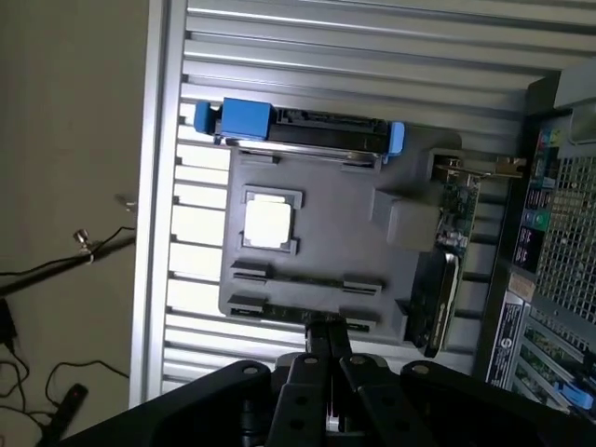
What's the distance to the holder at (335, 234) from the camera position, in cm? Somewhere near 35.9 cm.
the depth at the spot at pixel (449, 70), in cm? Roughly 33.4 cm.
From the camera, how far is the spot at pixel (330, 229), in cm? About 35.9 cm from the camera.
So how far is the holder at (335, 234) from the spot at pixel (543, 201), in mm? Just about 180 mm.
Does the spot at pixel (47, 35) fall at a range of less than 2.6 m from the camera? yes
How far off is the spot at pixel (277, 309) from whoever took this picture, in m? Approximately 0.369 m.
